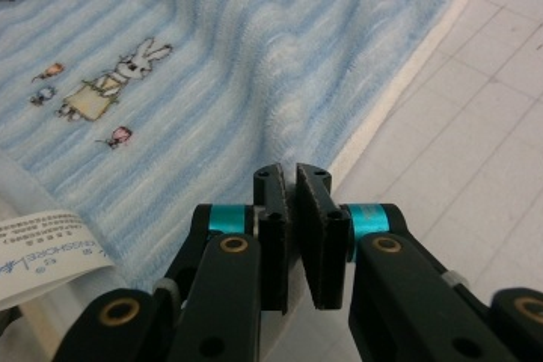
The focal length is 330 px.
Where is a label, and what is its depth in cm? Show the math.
Pixel: (42, 252)
Edge pixels: (19, 217), (44, 292)
Size in the image = √((44 - 19)² + (292 - 217)²) = 79 px
True size ≈ 2.6 cm
Depth = focal length × true size / size in the image = 330 × 2.6 / 79 = 10.9 cm
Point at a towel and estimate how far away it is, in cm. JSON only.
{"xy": [118, 104], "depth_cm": 14.5}
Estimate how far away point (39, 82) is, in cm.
15.7
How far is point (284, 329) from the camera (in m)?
0.10
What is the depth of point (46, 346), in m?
0.09
